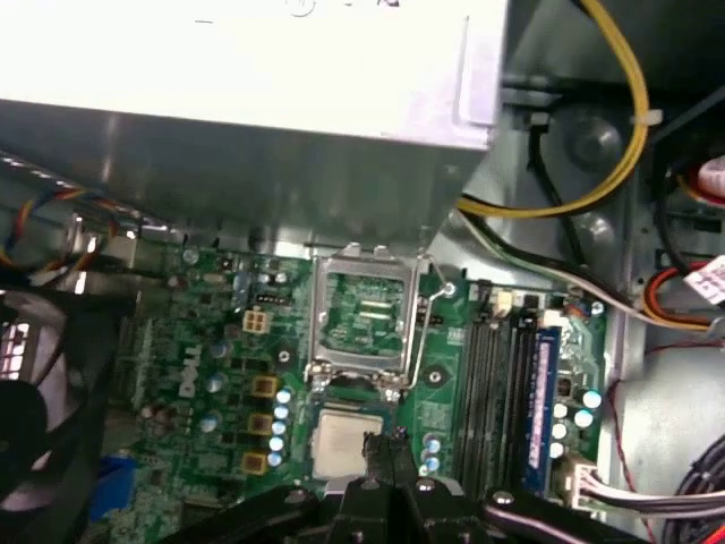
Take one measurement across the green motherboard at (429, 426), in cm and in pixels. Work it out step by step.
Real span ~ 23.1 cm
Endpoints: (132, 391), (596, 446)
Apparent span = sqrt((596 - 132)**2 + (446 - 391)**2) = 467 px
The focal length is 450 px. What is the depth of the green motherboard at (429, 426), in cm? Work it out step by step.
Distance from the camera = focal length * real span / apparent span = 450 * 23.1 / 467 = 22.3 cm
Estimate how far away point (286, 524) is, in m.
0.09
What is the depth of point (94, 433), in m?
0.17
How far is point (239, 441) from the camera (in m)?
0.22
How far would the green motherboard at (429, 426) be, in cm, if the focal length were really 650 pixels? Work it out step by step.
Distance from the camera = focal length * real span / apparent span = 650 * 23.1 / 467 = 32.2 cm
